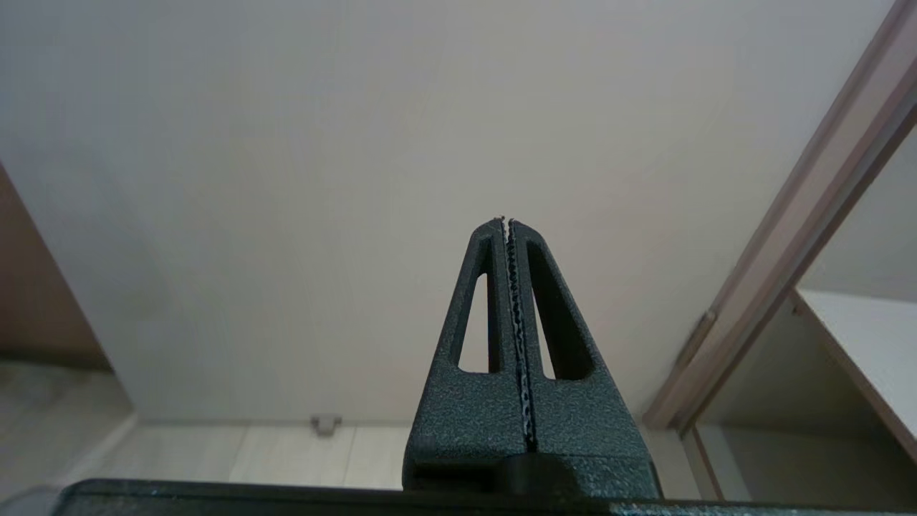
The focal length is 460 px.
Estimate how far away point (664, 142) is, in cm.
50.4
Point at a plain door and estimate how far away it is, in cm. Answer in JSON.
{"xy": [358, 143], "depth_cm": 49.1}
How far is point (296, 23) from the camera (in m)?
0.416
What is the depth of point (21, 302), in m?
0.832
